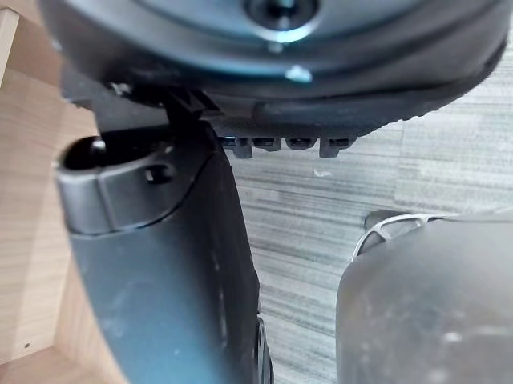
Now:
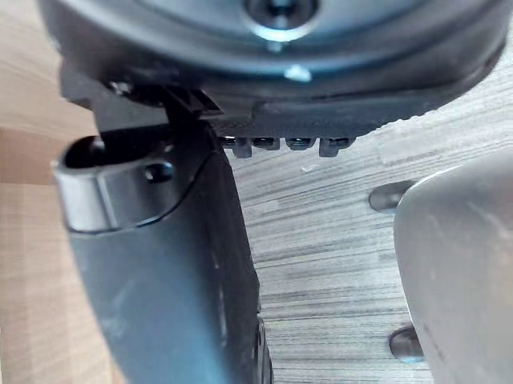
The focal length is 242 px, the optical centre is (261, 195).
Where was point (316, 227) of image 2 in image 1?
[305, 233]
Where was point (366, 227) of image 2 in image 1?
[353, 252]
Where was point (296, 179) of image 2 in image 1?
[304, 180]
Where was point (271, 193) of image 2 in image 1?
[275, 183]
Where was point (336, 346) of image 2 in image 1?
[281, 345]
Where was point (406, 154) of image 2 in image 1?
[421, 199]
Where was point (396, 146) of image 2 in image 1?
[414, 187]
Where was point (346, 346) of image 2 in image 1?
[290, 349]
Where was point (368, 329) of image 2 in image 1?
[316, 342]
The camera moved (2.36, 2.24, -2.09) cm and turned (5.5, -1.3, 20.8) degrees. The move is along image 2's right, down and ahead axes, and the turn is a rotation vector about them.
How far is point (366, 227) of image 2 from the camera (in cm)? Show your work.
In image 1: (353, 252)
Lens distortion: small
Corrected for the turn = (353, 252) rotated by (-5.5, 1.3, -20.8) degrees = (380, 238)
Parallax in x = 380 - 366 = 14 px
Pixels from centre = 380 - 261 = 119 px
Depth = (focal length * move right - pixels from centre * move ahead) / parallax = (242 * 2.36 - 119 * (-2.09)) / 14 = (571.12 - (-248.71)) / 14 = 819.83 / 14 = 58.6 cm
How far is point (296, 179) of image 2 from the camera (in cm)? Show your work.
In image 1: (304, 180)
Lens distortion: small
Corrected for the turn = (304, 180) rotated by (-5.5, 1.3, -20.8) degrees = (305, 187)
Parallax in x = 305 - 296 = 9 px, too small to triangulate
Depth by eye ~ 66.4 cm
